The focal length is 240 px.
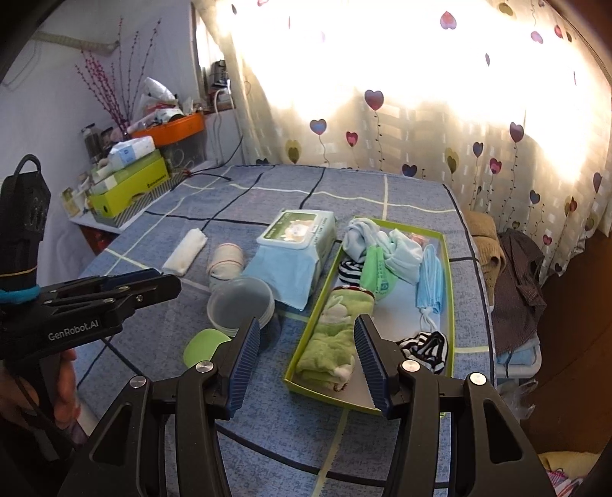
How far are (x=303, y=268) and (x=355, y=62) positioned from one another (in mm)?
616

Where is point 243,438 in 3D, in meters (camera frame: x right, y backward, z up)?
(-0.058, -0.170, -0.169)

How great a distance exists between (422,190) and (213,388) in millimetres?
575

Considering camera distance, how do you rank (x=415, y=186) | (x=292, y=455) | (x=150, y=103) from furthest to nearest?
(x=150, y=103) > (x=415, y=186) > (x=292, y=455)

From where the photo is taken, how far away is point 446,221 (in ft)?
1.292

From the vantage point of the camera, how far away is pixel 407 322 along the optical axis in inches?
10.00

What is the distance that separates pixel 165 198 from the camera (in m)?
0.566

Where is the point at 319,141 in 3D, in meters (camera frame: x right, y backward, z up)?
(0.039, -0.599, 0.331)

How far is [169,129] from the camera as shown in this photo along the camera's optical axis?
1.978 feet

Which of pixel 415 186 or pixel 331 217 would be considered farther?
pixel 415 186

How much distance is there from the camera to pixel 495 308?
1.591ft

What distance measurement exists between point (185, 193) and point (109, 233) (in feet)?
0.994

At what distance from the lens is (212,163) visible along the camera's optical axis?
2.674 feet

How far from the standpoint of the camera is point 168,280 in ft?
0.507

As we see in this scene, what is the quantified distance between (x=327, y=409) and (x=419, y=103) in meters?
0.687

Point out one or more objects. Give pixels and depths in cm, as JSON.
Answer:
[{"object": "green towel", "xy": [335, 338], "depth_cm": 21.4}, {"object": "green tray", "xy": [448, 302], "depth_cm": 24.0}, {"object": "striped sock", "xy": [425, 350], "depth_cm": 18.7}]

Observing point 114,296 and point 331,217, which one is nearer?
point 114,296

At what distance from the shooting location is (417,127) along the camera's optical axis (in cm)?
51.2
